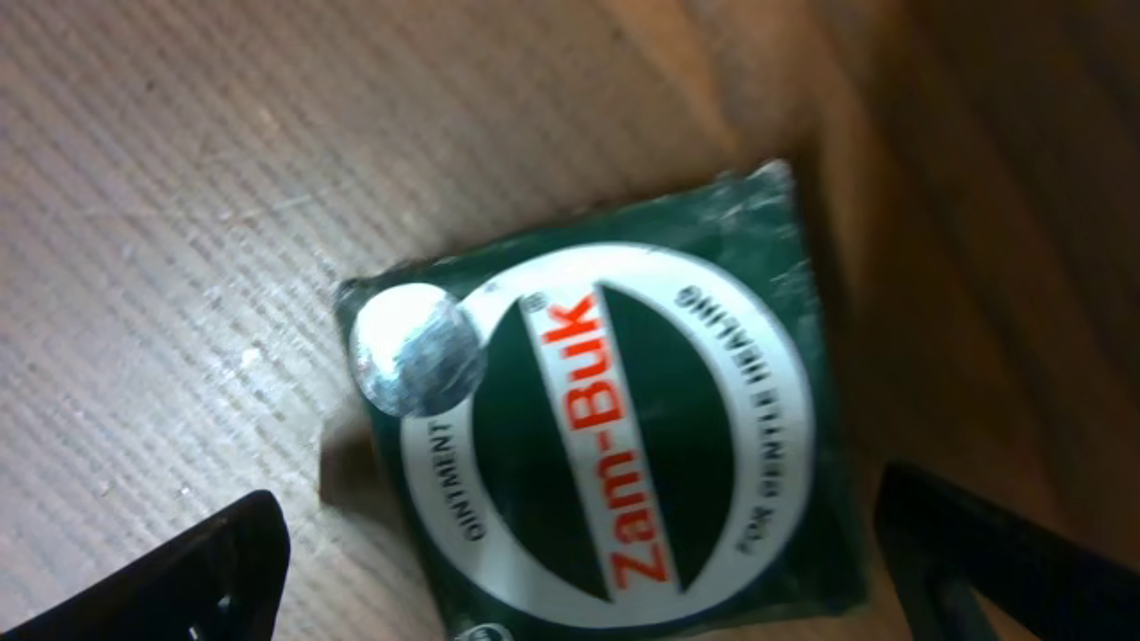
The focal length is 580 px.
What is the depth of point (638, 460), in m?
0.08
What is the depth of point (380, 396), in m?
0.08
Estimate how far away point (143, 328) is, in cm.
10.2
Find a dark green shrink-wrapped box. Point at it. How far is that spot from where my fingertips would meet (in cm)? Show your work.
Where the fingertips would meet: pixel (563, 530), depth ≈ 9.5 cm
Dark green shrink-wrapped box: pixel (608, 447), depth ≈ 7.9 cm
Ahead = object depth − fingertip depth = 7.9 − 9.5 = -1.6 cm
Right of the fingertips ≈ 0.6 cm
Down from the fingertips ≈ -1.7 cm
Total distance = √(ahead² + right² + down²) = √((-1.6)² + 0.6² + (-1.7)²) = 2.4 cm
